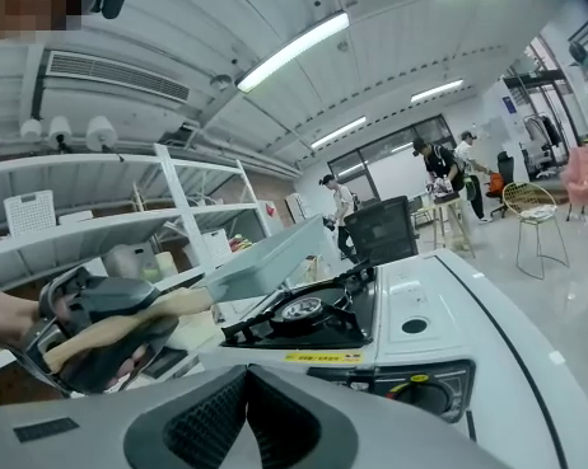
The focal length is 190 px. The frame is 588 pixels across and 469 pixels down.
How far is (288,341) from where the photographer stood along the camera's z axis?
0.209 meters

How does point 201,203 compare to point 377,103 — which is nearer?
point 201,203

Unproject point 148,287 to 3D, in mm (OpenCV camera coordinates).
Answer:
(-106, 37, 111)

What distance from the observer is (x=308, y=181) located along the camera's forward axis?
4.945 m

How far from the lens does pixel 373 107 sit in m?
3.810

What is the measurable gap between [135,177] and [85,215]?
2.074ft

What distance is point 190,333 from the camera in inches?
32.81

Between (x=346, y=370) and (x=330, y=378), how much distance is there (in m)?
0.016

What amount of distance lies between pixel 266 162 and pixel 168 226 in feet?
9.381

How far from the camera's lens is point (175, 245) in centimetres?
166.7

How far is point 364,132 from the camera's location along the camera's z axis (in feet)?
15.505

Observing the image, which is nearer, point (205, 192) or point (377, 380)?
point (377, 380)

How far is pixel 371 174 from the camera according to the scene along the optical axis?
4.829 meters

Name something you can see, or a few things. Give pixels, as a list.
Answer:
- burner [306,309]
- pan [270,262]

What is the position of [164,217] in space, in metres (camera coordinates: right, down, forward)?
(-0.788, -0.127, 1.025)

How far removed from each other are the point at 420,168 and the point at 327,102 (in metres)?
2.807

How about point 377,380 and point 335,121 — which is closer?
point 377,380

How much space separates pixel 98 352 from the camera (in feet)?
0.275
